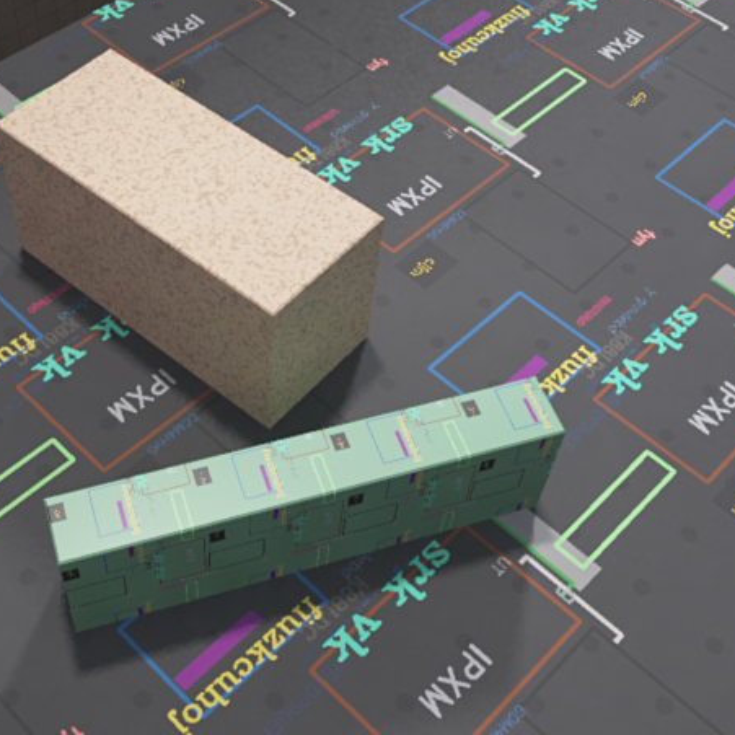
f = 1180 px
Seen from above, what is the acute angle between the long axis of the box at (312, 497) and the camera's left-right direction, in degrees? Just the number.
20
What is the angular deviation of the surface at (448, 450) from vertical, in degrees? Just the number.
89
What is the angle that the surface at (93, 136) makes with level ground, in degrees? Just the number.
0
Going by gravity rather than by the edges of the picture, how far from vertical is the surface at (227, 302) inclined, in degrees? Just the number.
0
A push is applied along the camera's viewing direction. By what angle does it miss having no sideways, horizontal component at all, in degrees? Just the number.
37
